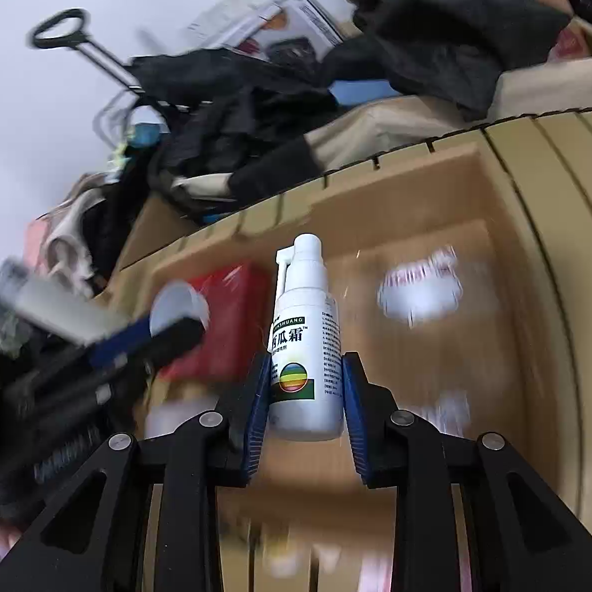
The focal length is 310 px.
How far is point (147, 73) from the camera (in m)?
0.470
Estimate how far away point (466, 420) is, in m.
0.150
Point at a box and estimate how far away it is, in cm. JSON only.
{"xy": [485, 192], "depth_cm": 16.3}
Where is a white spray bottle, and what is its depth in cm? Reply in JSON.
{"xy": [305, 342], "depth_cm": 10.4}
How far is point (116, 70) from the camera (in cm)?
44.6
